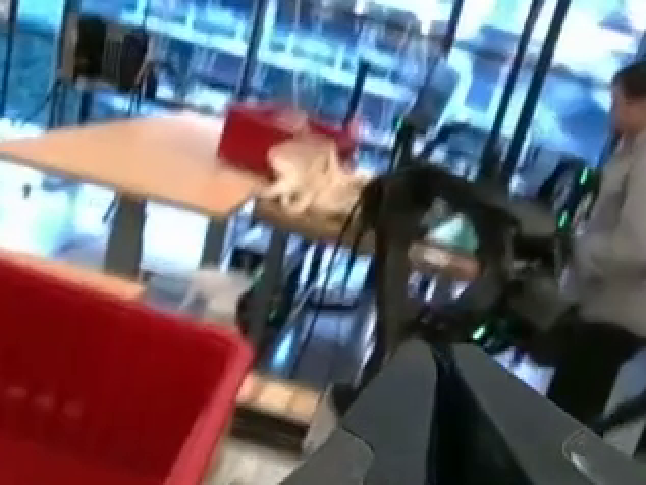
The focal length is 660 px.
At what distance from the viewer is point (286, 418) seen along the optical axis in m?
0.976

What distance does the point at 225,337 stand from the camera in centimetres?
73.6

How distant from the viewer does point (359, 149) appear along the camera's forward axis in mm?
2671

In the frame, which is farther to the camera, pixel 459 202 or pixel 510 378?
pixel 459 202

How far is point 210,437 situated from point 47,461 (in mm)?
301

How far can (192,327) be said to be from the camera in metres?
0.736

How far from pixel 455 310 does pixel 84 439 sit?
1.462 ft

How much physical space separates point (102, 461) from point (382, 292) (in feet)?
1.296

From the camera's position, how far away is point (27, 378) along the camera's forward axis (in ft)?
2.494

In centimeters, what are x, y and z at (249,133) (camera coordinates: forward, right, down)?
(258.9, -27.4, -41.7)

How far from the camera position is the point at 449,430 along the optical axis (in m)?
0.089

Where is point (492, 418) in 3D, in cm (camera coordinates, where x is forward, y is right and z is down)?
(7.5, 2.0, 2.1)

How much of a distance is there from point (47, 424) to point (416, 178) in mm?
529

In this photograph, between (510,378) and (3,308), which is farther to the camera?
(3,308)

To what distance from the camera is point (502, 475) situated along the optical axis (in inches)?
2.74

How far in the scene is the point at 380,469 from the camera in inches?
2.52

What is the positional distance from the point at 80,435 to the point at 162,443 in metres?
0.093

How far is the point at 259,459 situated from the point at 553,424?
85.8 cm

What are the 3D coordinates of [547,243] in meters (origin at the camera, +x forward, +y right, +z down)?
(0.691, 0.242, 0.001)

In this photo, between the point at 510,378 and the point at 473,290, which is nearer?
the point at 510,378

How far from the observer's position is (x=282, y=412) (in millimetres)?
991
